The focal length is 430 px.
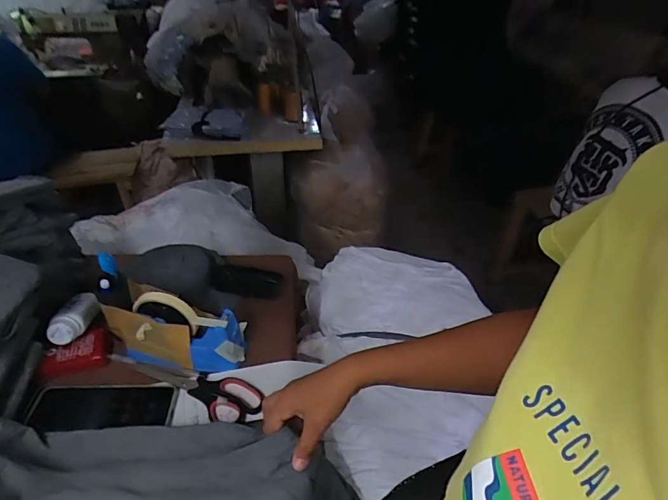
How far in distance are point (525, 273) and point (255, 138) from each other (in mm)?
1387

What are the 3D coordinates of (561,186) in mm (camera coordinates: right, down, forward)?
(707, -198, 1346)

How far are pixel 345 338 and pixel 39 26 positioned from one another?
2.02m

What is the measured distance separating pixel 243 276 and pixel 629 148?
3.479 ft

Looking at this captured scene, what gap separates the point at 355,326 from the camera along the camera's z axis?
2.752 ft

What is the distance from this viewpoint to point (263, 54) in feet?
4.53

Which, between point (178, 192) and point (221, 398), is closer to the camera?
point (221, 398)

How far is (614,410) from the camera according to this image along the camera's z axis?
18.3cm

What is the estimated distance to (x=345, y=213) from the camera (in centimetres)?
142.9

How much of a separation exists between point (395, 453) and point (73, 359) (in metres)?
0.48

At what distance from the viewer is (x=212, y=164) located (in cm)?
169.2

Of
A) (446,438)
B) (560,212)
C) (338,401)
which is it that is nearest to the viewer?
(338,401)

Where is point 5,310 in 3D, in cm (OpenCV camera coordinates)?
(-37.6, 6.9, 49.6)

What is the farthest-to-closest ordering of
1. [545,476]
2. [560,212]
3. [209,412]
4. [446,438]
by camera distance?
[560,212], [446,438], [209,412], [545,476]

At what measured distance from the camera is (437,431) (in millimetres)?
679

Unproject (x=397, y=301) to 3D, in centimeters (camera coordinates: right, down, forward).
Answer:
(12.9, 10.5, 87.6)

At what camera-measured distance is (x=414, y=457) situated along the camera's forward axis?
670 mm

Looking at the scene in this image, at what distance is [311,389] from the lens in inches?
18.37

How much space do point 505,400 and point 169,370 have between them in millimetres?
484

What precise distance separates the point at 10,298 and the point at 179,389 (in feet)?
0.73

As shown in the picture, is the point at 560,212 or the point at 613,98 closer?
the point at 613,98

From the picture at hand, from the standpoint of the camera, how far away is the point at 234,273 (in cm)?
73.5

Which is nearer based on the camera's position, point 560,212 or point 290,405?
point 290,405
